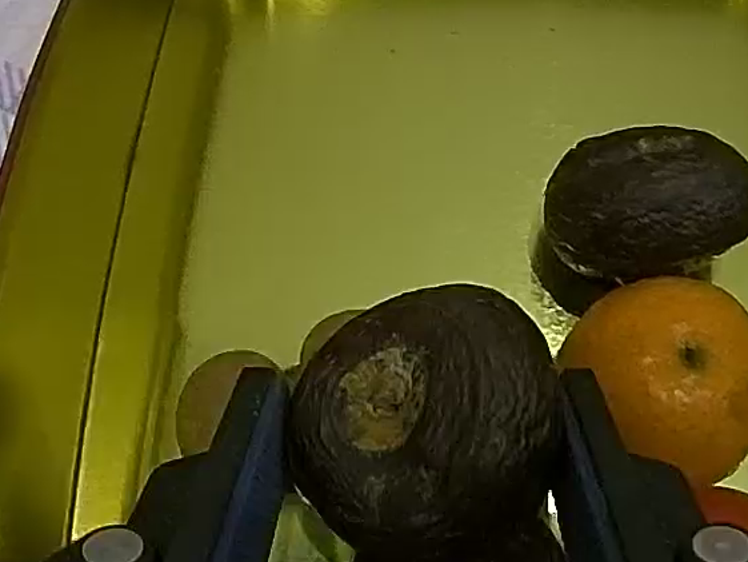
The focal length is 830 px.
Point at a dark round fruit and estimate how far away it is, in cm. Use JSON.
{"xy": [420, 433], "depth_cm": 9.9}
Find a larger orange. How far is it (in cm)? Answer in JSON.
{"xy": [672, 349], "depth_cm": 12.4}
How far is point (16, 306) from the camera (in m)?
0.121
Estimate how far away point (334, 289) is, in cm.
16.1
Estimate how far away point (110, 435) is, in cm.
14.4
